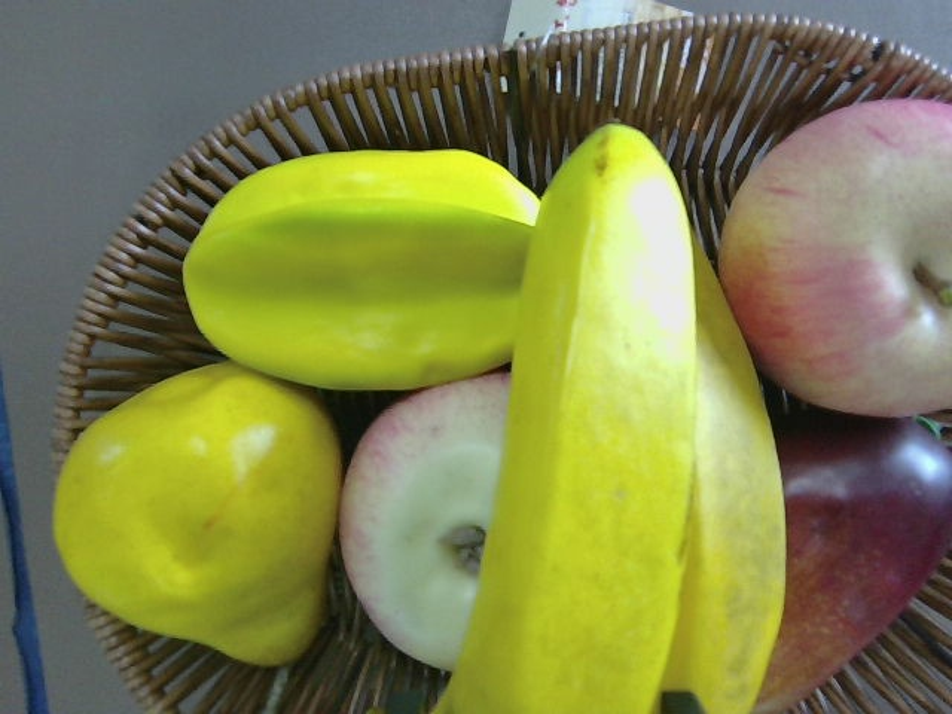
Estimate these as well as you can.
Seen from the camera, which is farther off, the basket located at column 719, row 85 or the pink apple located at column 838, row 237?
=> the basket
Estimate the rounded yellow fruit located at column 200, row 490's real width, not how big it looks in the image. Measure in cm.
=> about 6.8 centimeters
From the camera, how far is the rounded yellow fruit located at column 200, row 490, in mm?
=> about 158 millimeters
